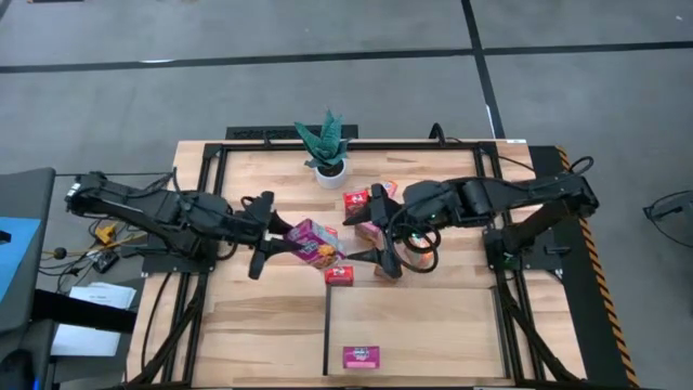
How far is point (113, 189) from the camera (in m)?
0.665
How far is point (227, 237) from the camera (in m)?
0.666
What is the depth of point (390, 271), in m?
0.587
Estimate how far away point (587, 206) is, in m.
0.635
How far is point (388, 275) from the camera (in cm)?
60.4
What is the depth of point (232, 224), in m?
0.663
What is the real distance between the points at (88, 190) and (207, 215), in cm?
27.9
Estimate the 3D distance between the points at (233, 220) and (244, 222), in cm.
2.8
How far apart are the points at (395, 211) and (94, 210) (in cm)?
63.9
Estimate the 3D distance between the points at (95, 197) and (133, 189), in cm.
7.4
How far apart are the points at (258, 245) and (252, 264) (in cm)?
5.8
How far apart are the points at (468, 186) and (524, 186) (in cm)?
10.6
